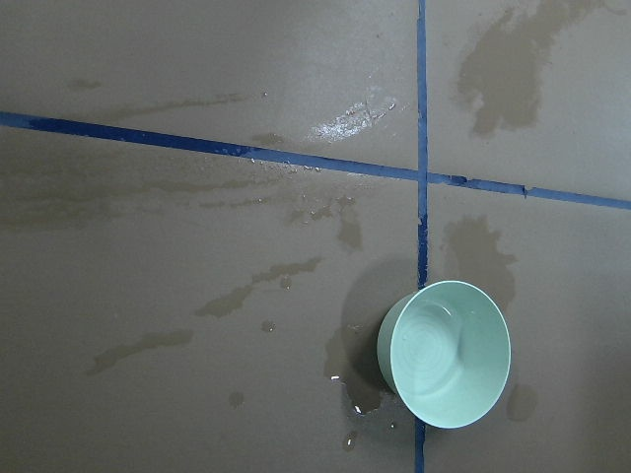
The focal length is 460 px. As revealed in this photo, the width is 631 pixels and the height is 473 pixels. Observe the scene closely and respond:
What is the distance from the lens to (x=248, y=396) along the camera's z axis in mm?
359

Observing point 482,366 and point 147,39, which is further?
point 482,366

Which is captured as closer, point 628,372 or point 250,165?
point 250,165

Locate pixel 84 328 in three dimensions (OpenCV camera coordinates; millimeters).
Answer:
(-163, 63, 323)

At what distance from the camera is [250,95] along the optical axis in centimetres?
38.3

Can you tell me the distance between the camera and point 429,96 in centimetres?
44.9

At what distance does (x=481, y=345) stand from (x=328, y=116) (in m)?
0.247

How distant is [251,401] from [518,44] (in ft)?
1.492

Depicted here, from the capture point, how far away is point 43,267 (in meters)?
0.317

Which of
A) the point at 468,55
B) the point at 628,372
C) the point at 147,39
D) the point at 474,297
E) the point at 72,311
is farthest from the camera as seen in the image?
the point at 628,372

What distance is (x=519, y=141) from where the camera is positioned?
1.589 feet

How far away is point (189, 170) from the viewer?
0.359 meters

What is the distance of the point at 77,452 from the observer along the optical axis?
1.031ft

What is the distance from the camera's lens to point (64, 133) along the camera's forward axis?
33.0 cm

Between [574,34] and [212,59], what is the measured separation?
42.6 centimetres

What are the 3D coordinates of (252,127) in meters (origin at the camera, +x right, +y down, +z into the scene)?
(-0.052, -0.093, 0.381)

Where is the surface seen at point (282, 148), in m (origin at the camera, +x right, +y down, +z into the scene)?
(-0.028, -0.077, 0.389)

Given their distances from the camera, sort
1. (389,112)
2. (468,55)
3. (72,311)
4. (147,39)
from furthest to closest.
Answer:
(468,55) → (389,112) → (147,39) → (72,311)

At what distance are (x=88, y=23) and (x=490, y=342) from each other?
0.418 meters

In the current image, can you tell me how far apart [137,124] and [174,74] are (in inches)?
2.00

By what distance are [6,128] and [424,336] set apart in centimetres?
36.7

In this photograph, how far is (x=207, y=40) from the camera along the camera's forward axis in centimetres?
37.4
